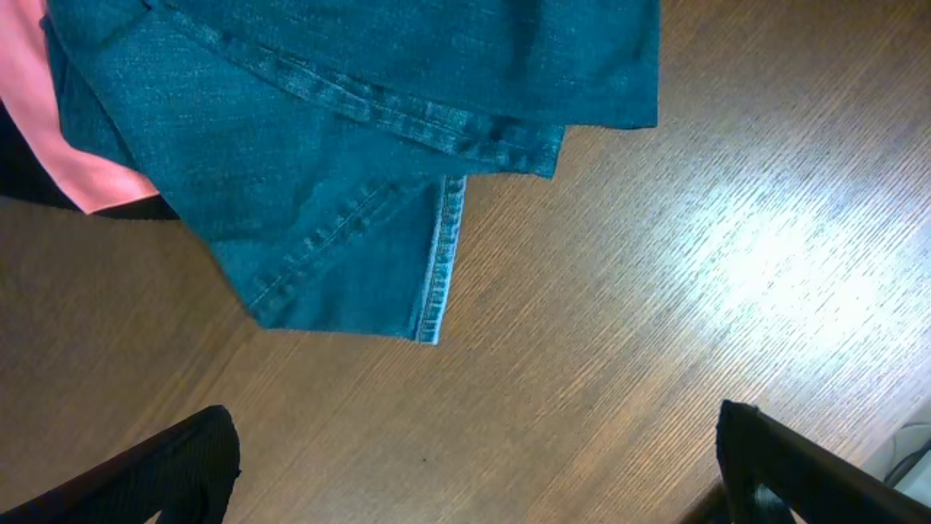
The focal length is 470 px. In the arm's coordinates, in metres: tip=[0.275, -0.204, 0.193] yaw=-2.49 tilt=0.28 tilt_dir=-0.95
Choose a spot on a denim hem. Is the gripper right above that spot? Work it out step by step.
Denim hem: at (454, 182)
Spot straight below the gripper: (460, 268)
Offset right in the picture ≈ -0.003 m
Offset up in the picture ≈ 0.052 m
Picture right, in the arm's axes = (cos(yaw), sin(yaw)) = (cos(-2.49), sin(-2.49)) = (-0.795, -0.606)
Picture up, in the arm's axes = (-sin(yaw), cos(yaw)) = (0.606, -0.795)
Move = offset right × picture right + offset up × picture up = -0.003 × (-0.795, -0.606) + 0.052 × (0.606, -0.795) = (0.034, -0.040) m
Goal = tip + move = (0.275, -0.204) + (0.034, -0.040) = (0.309, -0.244) m
Length of the move = √(0.034² + (-0.040)²) = 0.052 m
Lined up (within 0.02 m)? 0.052 ≥ 0.02, so no
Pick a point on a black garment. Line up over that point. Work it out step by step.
Black garment: at (26, 184)
Spot straight below the gripper: (460, 268)
Offset right in the picture ≈ -0.221 m
Offset up in the picture ≈ 0.050 m
Picture right, in the arm's axes = (cos(yaw), sin(yaw)) = (cos(-2.49), sin(-2.49)) = (-0.795, -0.606)
Picture up, in the arm's axes = (-sin(yaw), cos(yaw)) = (0.606, -0.795)
Move = offset right × picture right + offset up × picture up = -0.221 × (-0.795, -0.606) + 0.050 × (0.606, -0.795) = (0.206, 0.094) m
Goal = tip + move = (0.275, -0.204) + (0.206, 0.094) = (0.481, -0.110) m
Length of the move = √(0.206² + 0.094²) = 0.226 m
Lined up before the move (within 0.02 m)? 0.226 ≥ 0.02, so no
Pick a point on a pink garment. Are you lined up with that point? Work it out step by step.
Pink garment: at (102, 187)
Spot straight below the gripper: (460, 268)
Offset right in the picture ≈ -0.181 m
Offset up in the picture ≈ 0.049 m
Picture right, in the arm's axes = (cos(yaw), sin(yaw)) = (cos(-2.49), sin(-2.49)) = (-0.795, -0.606)
Picture up, in the arm's axes = (-sin(yaw), cos(yaw)) = (0.606, -0.795)
Move = offset right × picture right + offset up × picture up = -0.181 × (-0.795, -0.606) + 0.049 × (0.606, -0.795) = (0.174, 0.071) m
Goal = tip + move = (0.275, -0.204) + (0.174, 0.071) = (0.449, -0.133) m
Length of the move = √(0.174² + 0.071²) = 0.188 m
Lined up (within 0.02 m)? 0.188 ≥ 0.02, so no
